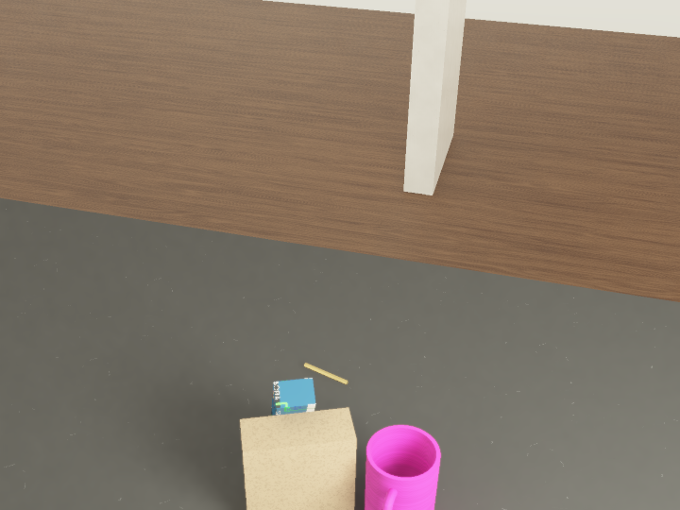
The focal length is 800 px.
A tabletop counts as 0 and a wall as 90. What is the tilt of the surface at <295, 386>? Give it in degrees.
31°
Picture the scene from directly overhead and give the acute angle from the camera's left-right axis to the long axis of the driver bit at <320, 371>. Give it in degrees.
32°
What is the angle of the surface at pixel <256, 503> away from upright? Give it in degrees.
0°
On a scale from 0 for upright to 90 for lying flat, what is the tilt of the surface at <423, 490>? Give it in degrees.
0°
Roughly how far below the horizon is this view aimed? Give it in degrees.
33°
